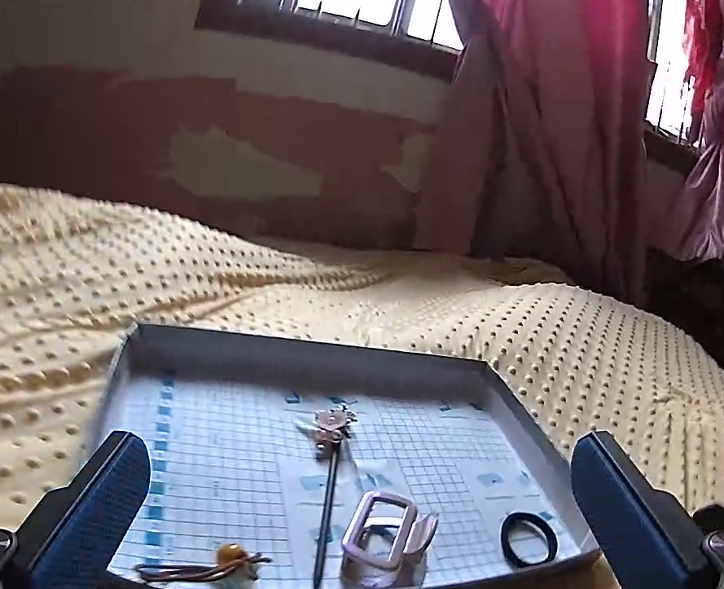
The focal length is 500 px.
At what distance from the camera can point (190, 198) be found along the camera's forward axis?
3.731 feet

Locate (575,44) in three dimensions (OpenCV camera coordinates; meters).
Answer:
(0.513, -0.598, 1.017)

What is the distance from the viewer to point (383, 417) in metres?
0.422

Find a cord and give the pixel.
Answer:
(222, 564)

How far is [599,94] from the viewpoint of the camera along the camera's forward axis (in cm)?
104.2

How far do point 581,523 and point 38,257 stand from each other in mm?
584

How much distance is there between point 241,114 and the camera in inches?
43.12

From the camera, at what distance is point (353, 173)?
116.6 cm

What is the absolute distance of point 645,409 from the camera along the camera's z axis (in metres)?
0.496

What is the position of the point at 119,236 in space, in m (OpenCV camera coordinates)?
(-0.299, -0.071, 0.565)

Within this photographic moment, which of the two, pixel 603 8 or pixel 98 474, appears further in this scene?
pixel 603 8

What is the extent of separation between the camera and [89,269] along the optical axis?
1.563 feet

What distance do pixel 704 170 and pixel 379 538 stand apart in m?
1.499

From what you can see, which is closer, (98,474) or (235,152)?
(98,474)

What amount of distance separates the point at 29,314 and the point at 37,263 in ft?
0.331

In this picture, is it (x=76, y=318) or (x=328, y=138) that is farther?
(x=328, y=138)

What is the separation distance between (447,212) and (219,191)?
540mm

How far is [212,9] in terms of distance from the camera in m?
1.008
